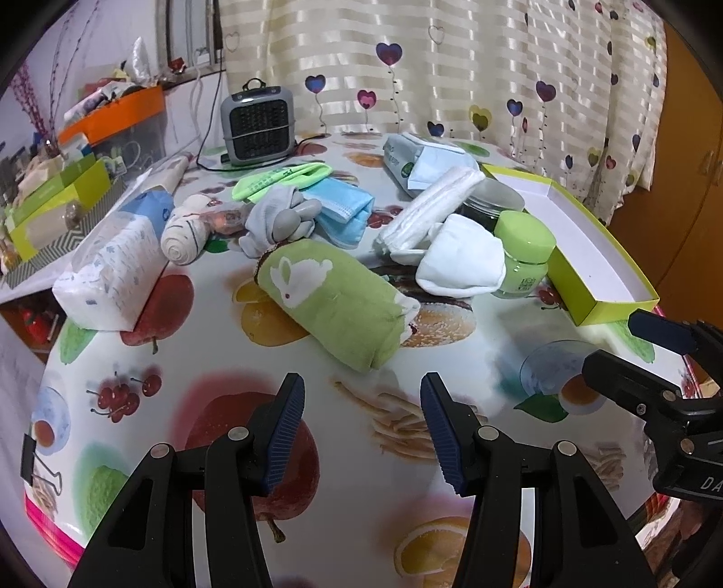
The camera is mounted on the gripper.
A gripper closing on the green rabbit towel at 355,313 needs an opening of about 5.7 centimetres.
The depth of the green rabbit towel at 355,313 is 16.4 centimetres.
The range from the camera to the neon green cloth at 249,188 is 21.3 centimetres.
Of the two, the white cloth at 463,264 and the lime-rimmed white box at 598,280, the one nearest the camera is the white cloth.
